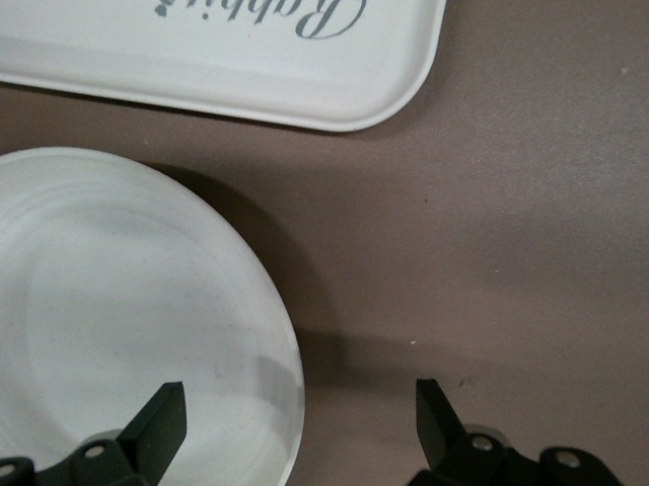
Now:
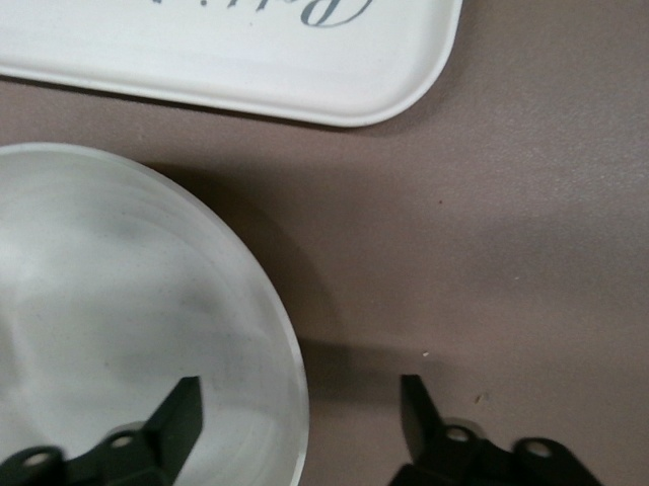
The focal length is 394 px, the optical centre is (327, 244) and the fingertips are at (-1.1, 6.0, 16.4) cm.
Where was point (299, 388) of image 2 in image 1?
[295, 375]
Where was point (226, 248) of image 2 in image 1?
[227, 244]
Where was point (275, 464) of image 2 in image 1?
[273, 445]
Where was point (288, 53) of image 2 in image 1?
[284, 63]
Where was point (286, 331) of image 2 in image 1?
[284, 322]
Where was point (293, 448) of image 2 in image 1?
[290, 431]
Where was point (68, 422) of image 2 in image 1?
[80, 409]
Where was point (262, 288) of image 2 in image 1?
[261, 281]
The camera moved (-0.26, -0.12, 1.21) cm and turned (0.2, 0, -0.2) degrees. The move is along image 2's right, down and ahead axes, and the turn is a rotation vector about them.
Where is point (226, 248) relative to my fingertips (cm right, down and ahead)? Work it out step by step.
Match in image 1: (227, 244)
Lens distortion: small
With the camera's turn undone = (227, 244) rotated by (-0.2, 0, 0.2) degrees = (227, 245)
Parallax in y = 245 - 248 = -3 px, too small to triangulate
Depth by eye ≈ 15.4 cm
Right of the camera = (x - centre x) * depth / focal length = (226 - 327) * 15.4 / 394 = -3.9 cm
Down from the camera = (y - centre y) * depth / focal length = (248 - 244) * 15.4 / 394 = 0.2 cm
Offset = (right, down, depth) - fingertips = (-3.9, 0.2, 15.4) - (-1.1, 6.0, 16.4) = (-2.8, -5.8, -1.0) cm
Between the fingers? no
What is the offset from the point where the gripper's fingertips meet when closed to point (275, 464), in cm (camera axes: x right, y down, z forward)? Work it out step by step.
Match in image 1: (273, 445)
Lens distortion: small
With the camera's turn undone = (273, 445) rotated by (-0.2, 0, 0.2) degrees = (272, 447)
Parallax in y = 447 - 464 = -17 px
Pixels from centre = 447 - 244 = 203 px
Depth = (focal length * move down - pixels from centre * move ahead) / parallax = (394 * (-0.12) - 203 * 1.21) / (-17) = (-47.28 - 245.63) / (-17) = -292.91 / (-17) = 17.2 cm
Right of the camera = (x - centre x) * depth / focal length = (275 - 327) * 17.2 / 394 = -2.3 cm
Down from the camera = (y - centre y) * depth / focal length = (464 - 244) * 17.2 / 394 = 9.6 cm
Offset = (right, down, depth) - fingertips = (-2.3, 9.6, 17.2) - (-1.1, 6.0, 16.4) = (-1.2, 3.6, 0.8) cm
Between the fingers? no
